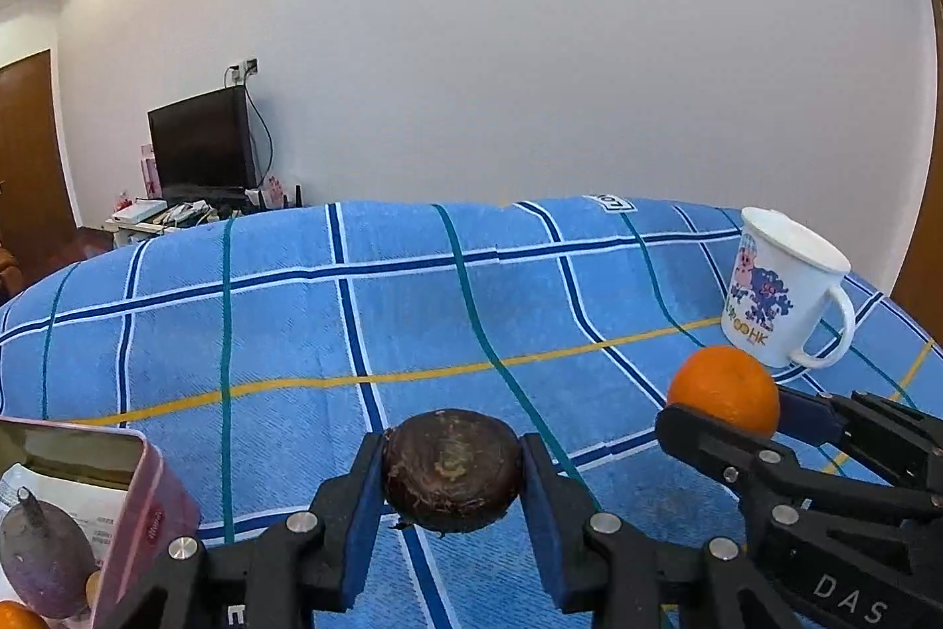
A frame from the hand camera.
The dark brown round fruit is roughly 1.4 inches across.
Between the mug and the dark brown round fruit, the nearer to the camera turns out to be the dark brown round fruit.
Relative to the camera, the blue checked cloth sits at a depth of 9.2 inches.
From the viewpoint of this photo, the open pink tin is 4.1 inches away.
